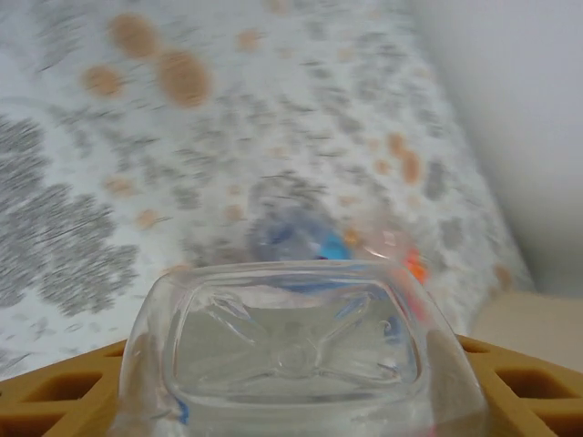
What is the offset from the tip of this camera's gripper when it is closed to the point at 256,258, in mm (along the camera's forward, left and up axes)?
(216, 29, 1)

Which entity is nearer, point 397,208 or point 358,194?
point 358,194

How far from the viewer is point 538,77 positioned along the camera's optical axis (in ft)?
1.473

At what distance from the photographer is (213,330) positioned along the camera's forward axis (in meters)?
0.068

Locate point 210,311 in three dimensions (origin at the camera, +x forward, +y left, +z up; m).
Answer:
(0.071, 0.015, -0.018)

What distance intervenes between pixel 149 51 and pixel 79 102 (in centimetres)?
6.0

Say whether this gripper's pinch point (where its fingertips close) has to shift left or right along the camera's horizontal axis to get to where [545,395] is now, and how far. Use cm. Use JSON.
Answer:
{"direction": "right", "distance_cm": 4.9}

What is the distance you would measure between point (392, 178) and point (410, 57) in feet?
0.491

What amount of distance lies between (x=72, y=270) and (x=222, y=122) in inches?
5.90

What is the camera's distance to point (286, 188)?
32.5 centimetres

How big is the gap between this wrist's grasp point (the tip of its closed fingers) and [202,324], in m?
0.034

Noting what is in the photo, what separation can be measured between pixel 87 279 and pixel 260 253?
13.3 cm

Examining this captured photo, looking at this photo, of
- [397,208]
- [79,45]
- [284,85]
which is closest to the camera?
[79,45]

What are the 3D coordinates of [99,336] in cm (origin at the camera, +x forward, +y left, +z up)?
(23.7, 12.5, -7.8)

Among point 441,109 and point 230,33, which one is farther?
point 441,109

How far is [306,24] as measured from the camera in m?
0.328

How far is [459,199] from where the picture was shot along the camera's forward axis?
1.714ft

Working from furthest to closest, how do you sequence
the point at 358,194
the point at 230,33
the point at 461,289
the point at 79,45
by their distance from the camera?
1. the point at 461,289
2. the point at 358,194
3. the point at 230,33
4. the point at 79,45

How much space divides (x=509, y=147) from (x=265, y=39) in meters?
0.447

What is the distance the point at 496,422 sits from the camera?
6.2 cm

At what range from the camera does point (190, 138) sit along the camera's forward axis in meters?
0.268

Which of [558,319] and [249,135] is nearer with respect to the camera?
[249,135]

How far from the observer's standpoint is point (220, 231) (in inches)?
11.32

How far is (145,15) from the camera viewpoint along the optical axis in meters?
0.243

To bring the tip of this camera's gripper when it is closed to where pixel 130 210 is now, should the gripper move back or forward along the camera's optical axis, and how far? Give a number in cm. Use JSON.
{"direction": "forward", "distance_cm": 15.1}

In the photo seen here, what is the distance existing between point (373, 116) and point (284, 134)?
12.8 centimetres

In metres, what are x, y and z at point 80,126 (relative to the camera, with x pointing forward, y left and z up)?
(0.223, 0.130, 0.058)
